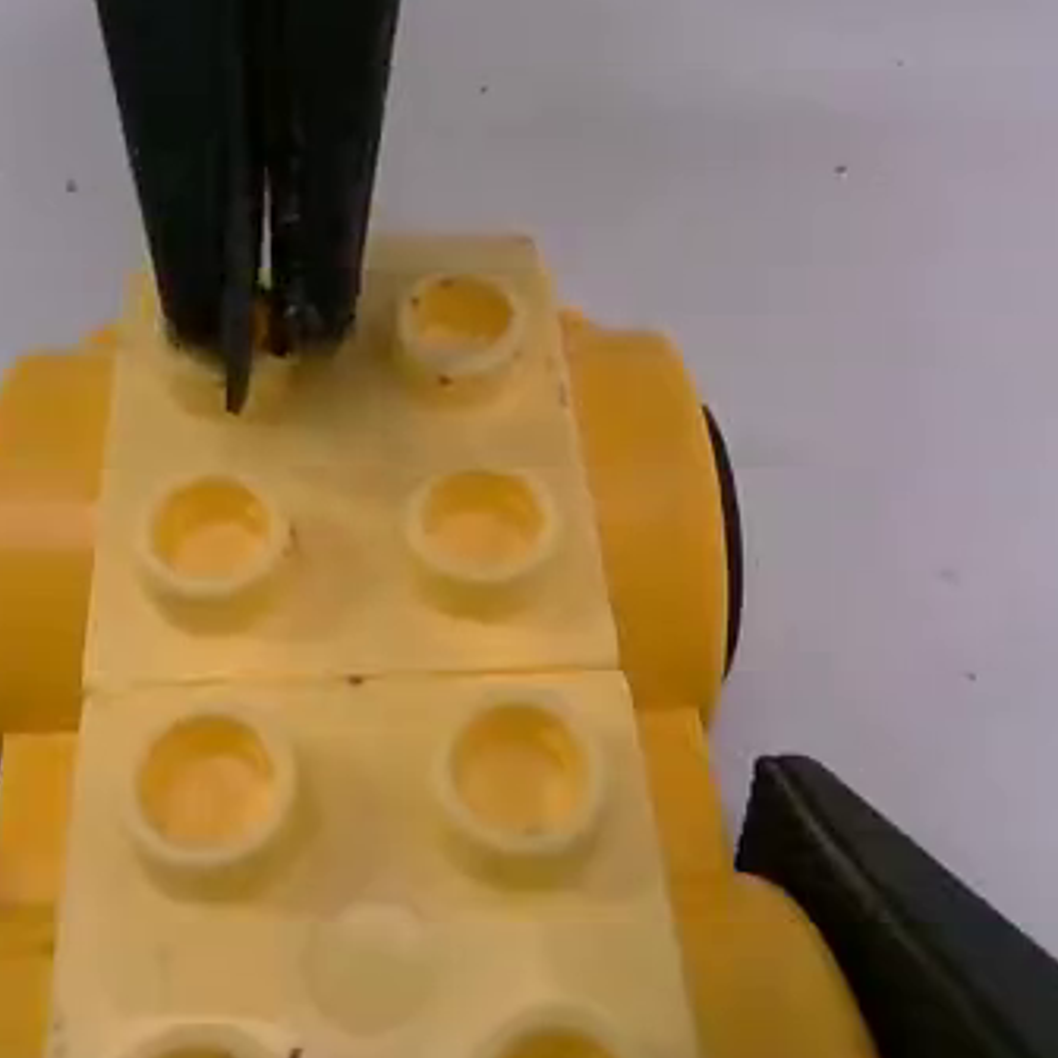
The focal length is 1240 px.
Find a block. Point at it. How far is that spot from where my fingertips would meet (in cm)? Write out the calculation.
Where the fingertips would meet: at (393, 835), depth ≈ 9.5 cm
Block: at (363, 902), depth ≈ 6.5 cm
Ahead = object depth - fingertip depth = 6.5 - 9.5 = -3.0 cm
Right of the fingertips ≈ -0.2 cm
Down from the fingertips ≈ -0.8 cm
Straight-line distance = √(ahead² + right² + down²) = √((-3.0)² + (-0.2)² + (-0.8)²) = 3.1 cm
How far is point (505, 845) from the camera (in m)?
0.065
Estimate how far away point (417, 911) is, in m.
0.064
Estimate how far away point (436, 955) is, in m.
0.063
